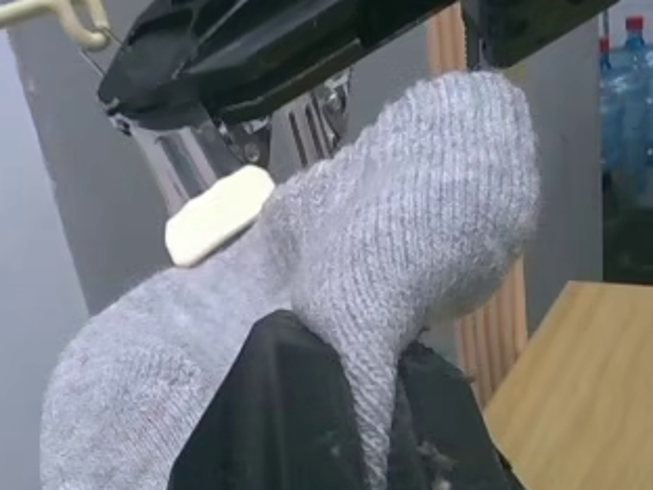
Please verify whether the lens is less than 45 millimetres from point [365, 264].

no

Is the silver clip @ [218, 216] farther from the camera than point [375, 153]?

yes

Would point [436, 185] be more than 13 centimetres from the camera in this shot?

no

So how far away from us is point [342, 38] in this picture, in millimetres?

145 millimetres

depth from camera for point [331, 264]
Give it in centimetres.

8.4 centimetres

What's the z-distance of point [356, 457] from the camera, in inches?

2.5 inches

